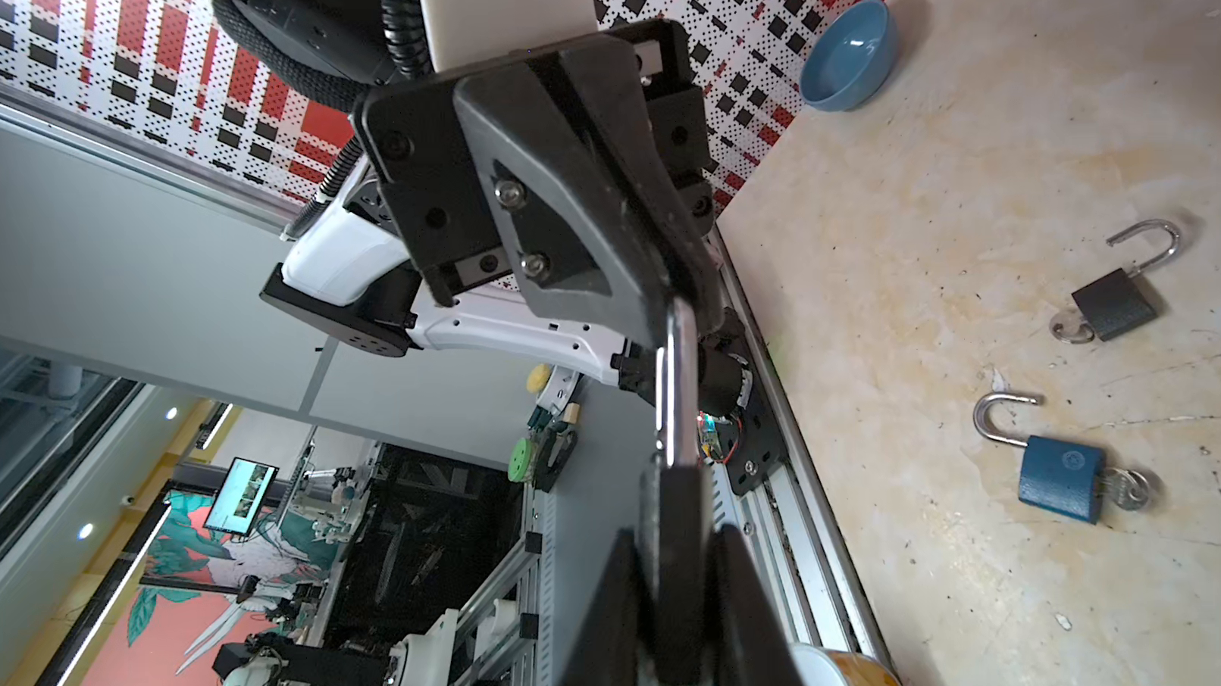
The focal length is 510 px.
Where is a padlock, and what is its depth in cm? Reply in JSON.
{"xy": [1069, 478], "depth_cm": 27.6}
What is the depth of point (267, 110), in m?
0.621
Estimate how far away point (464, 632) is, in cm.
88.4
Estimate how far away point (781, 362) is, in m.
0.514
